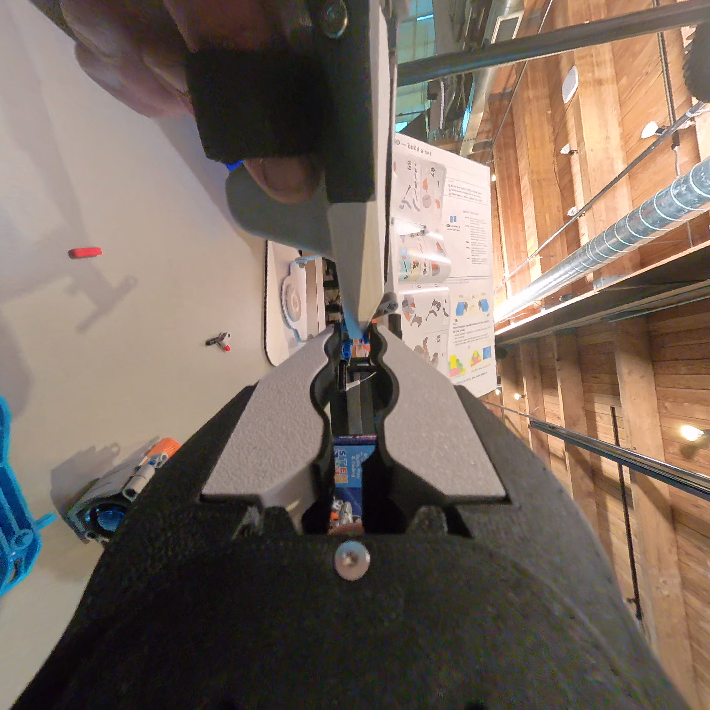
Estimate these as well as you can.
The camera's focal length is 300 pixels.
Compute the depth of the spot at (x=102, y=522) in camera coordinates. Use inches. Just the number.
6.0
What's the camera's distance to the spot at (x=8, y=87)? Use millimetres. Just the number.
145
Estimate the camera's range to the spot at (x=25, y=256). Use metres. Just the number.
0.146
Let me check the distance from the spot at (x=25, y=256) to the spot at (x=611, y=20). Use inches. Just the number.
51.7
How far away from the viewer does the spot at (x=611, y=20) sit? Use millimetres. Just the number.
768
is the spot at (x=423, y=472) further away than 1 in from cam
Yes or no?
yes
